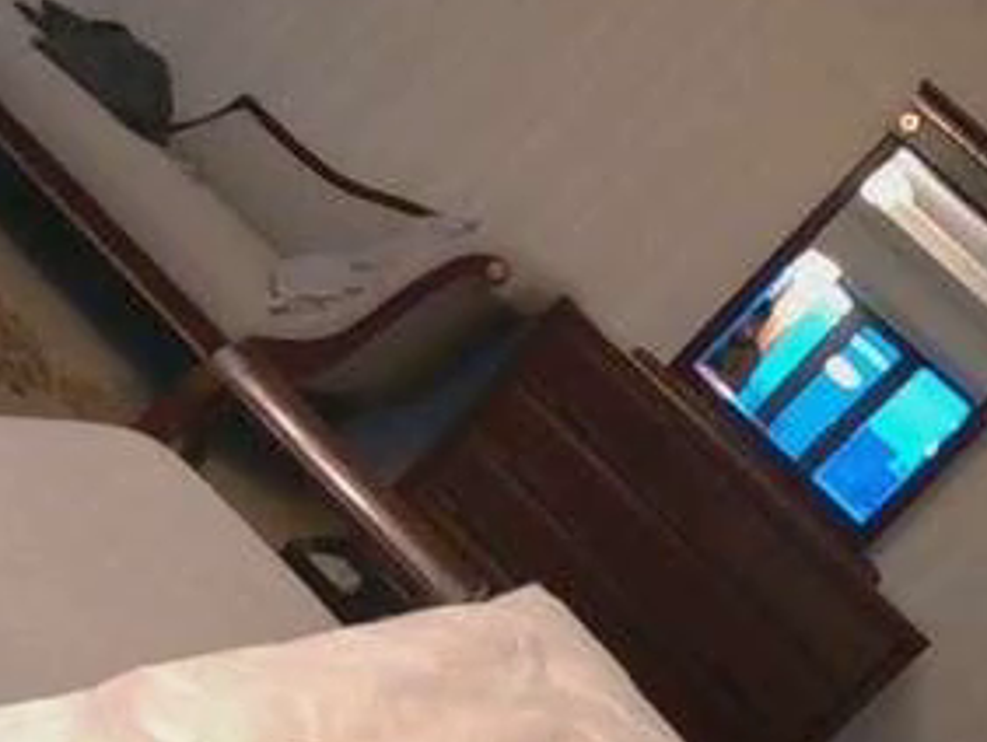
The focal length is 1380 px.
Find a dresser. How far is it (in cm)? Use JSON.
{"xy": [589, 481], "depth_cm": 319.5}
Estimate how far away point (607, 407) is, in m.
3.189
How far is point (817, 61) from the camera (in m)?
3.582
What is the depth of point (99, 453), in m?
1.591
